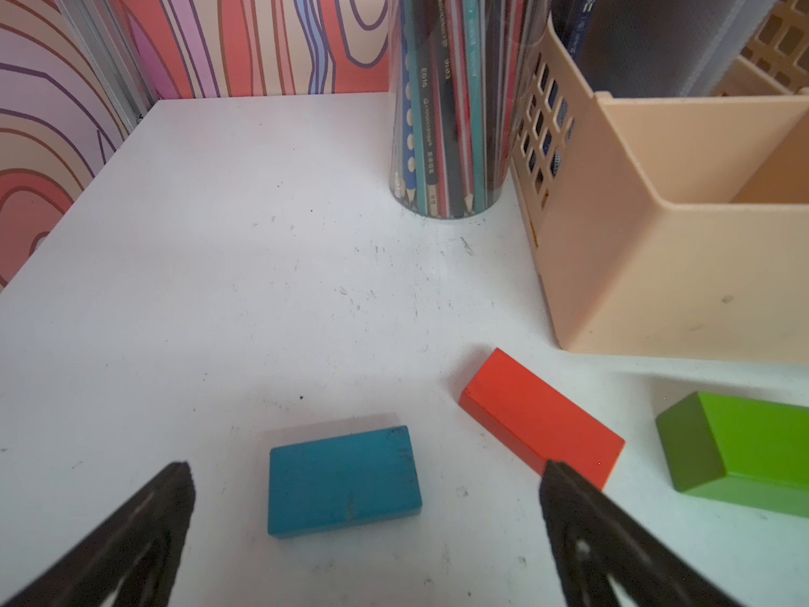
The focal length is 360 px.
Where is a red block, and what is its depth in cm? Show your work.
Position in the image: (520, 409)
Endpoints: (520, 457), (564, 397)
Apparent size = √((564 - 520)² + (457 - 397)²) = 74 px
Actual size ≈ 3.1 cm
Distance from the camera = focal length · actual size / apparent size = 360 · 3.1 / 74 = 15.1 cm
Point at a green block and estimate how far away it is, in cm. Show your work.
Position in the image: (785, 458)
Endpoints: (760, 508), (776, 403)
Apparent size = √((776 - 760)² + (508 - 403)²) = 106 px
Actual size ≈ 3.8 cm
Distance from the camera = focal length · actual size / apparent size = 360 · 3.8 / 106 = 12.9 cm
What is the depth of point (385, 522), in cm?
14.6
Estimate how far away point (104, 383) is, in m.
0.19
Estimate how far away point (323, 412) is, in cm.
17.4
